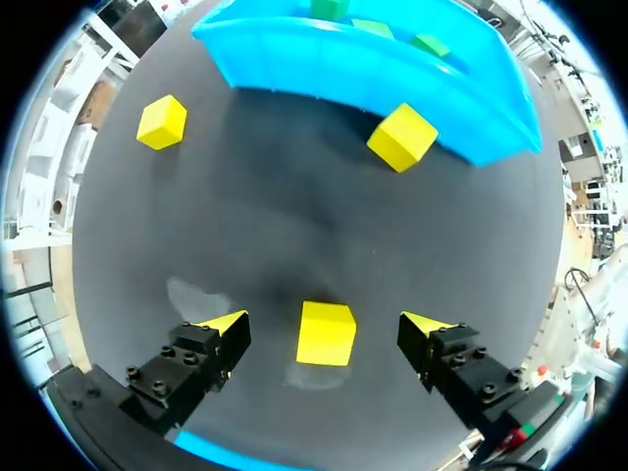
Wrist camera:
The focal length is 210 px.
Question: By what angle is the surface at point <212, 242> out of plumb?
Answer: 90°

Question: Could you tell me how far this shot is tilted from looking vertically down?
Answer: 1°

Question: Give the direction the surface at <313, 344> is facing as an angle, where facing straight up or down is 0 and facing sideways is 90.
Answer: 2°

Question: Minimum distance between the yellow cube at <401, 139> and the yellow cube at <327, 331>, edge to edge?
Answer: 9.3 cm

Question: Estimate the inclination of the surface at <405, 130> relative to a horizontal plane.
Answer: 2°

